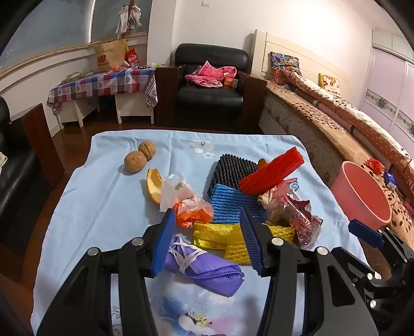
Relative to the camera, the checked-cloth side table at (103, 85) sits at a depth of 102cm.
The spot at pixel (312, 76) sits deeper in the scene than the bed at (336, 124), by 81cm.
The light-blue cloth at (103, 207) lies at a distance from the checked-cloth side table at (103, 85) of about 138cm.
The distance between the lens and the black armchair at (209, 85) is 122cm.
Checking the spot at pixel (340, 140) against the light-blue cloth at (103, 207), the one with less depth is the light-blue cloth at (103, 207).
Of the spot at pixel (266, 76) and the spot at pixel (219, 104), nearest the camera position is the spot at pixel (219, 104).
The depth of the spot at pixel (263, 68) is 147cm.
